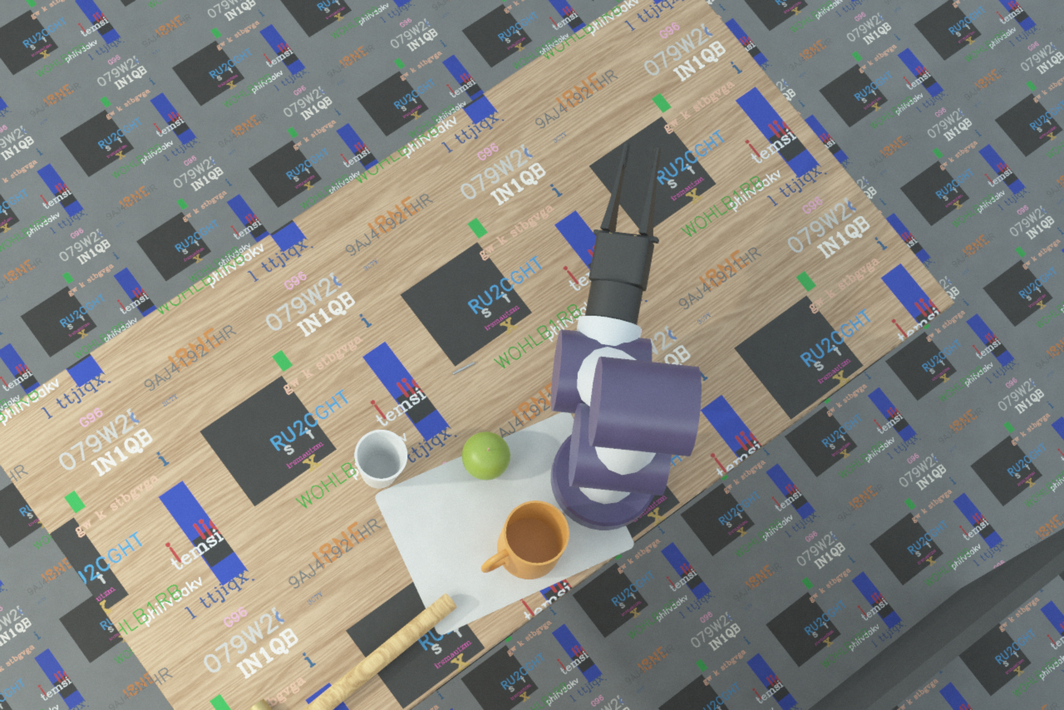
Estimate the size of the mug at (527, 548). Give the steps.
Real size ~ 10.6 cm
Endpoints: (513, 575), (551, 505)
Size in pixels = sqrt((551 - 513)**2 + (575 - 505)**2) = 80 px
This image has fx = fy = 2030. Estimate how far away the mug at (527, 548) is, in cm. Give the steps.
Distance = focal length * real size / size in pixels = 2030 * 10.6 / 80 = 269.0 cm
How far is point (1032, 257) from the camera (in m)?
3.756
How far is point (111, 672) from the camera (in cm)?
337.0
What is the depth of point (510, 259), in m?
2.856
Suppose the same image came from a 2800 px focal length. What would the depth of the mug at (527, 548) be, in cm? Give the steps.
Distance = focal length * real size / size in pixels = 2800 * 10.6 / 80 = 371.0 cm
